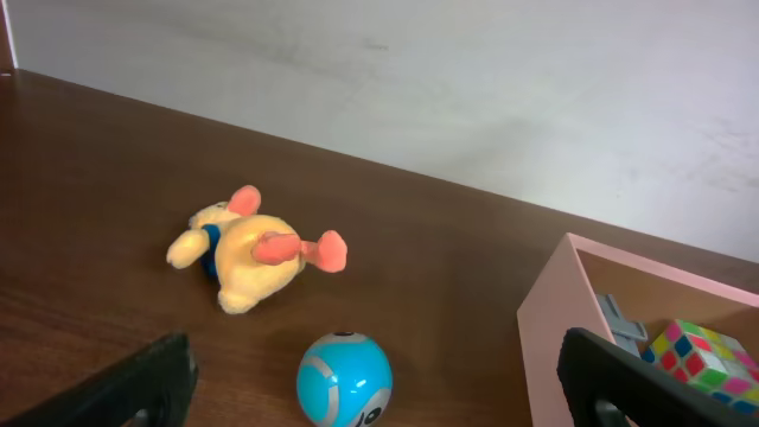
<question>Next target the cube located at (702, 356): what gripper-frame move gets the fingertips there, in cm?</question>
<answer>26.1 to the right, then 16.8 down, then 15.7 forward</answer>
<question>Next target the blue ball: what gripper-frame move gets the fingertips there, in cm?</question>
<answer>2.0 to the left, then 10.2 down, then 8.4 forward</answer>
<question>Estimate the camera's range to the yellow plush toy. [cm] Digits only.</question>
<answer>25.5</answer>
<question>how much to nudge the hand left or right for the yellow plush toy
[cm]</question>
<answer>8.6 to the left</answer>
